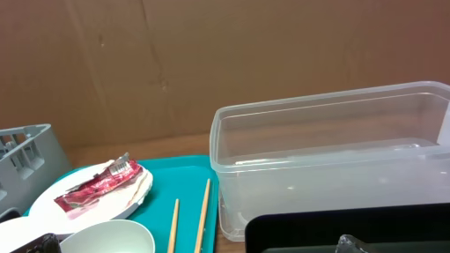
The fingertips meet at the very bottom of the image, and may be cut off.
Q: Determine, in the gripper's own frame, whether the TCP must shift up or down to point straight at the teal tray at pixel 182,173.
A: down
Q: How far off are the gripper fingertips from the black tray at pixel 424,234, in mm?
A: 305 millimetres
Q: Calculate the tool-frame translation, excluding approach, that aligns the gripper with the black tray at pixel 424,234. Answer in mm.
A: right by 230 millimetres; down by 130 millimetres
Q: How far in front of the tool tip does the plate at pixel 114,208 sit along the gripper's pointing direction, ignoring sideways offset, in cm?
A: 27.7 centimetres
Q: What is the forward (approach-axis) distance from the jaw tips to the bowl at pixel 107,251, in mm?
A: 177 millimetres
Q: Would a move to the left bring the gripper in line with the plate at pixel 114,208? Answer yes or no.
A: yes
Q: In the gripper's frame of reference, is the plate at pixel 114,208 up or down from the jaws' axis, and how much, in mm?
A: down by 193 millimetres
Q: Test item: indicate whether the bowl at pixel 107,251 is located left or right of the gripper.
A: left
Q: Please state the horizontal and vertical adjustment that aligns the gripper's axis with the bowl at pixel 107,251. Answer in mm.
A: left by 104 millimetres; down by 179 millimetres
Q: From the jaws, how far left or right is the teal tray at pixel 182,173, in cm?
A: left by 2.6 centimetres
